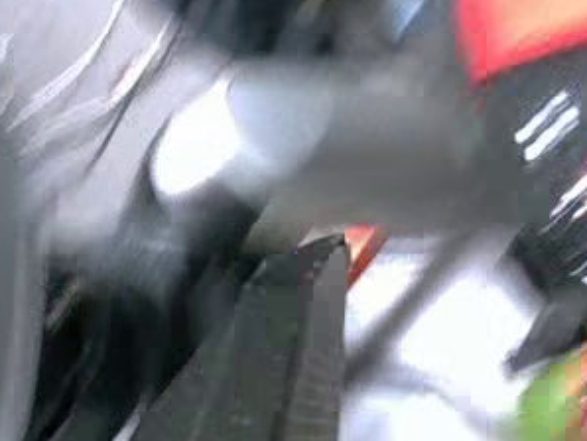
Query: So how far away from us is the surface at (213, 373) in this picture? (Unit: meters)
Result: 0.07
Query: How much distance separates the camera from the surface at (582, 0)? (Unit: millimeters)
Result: 186
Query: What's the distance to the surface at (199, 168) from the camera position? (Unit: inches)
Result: 16
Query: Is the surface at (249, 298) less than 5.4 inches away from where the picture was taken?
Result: yes
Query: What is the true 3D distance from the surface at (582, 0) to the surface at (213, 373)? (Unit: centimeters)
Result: 15
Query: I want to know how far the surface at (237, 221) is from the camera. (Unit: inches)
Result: 16
